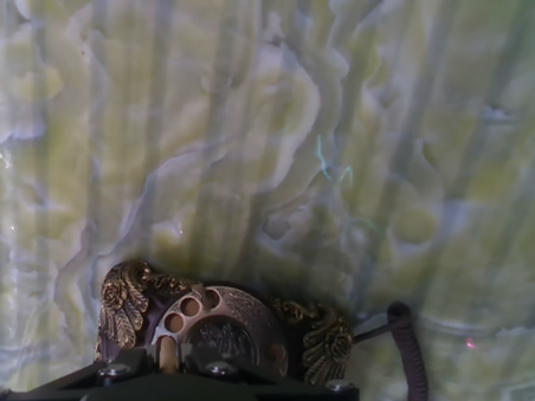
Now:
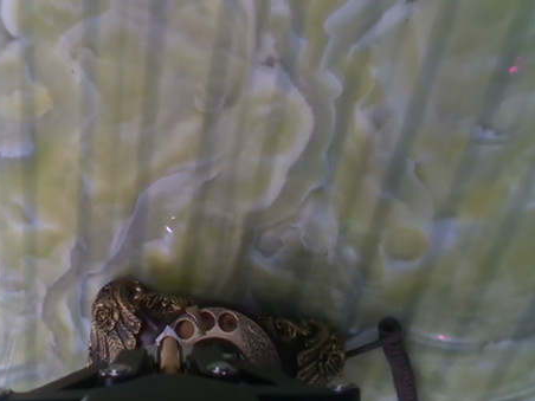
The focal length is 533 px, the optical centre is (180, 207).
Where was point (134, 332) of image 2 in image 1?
[141, 311]
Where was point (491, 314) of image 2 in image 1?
[503, 299]
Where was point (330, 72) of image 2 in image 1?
[337, 51]
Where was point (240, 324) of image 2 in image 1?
[246, 304]
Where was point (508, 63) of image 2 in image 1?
[516, 42]
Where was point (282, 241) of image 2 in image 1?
[289, 224]
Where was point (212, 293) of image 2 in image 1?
[220, 276]
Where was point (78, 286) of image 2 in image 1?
[89, 268]
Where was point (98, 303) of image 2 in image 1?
[107, 282]
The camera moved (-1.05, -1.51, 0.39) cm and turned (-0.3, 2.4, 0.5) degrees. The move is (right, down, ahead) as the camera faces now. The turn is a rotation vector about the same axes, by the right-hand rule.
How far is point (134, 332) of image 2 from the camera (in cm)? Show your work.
In image 1: (141, 311)
Lens distortion: small
With the camera's turn undone = (141, 311) rotated by (0.3, -2.4, -0.5) degrees = (119, 309)
Disparity in y = 309 - 332 = -23 px
Pixels from centre = 309 - 207 = 102 px
Depth = (focal length * move down - pixels from centre * move ahead) / disparity = (533 * (-1.51) - 102 * 0.39) / (-23) = (-804.83 - 39.78) / (-23) = -844.61 / (-23) = 36.7 cm
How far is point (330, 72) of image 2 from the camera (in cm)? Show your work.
In image 1: (337, 51)
Lens distortion: small
With the camera's turn undone = (337, 51) rotated by (0.3, -2.4, -0.5) degrees = (312, 48)
Disparity in y = 48 - 72 = -24 px
Pixels from centre = 48 - 207 = -159 px
Depth = (focal length * move down - pixels from centre * move ahead) / disparity = (533 * (-1.51) - (-159) * 0.39) / (-24) = (-804.83 - (-62.01)) / (-24) = -742.82 / (-24) = 31.0 cm
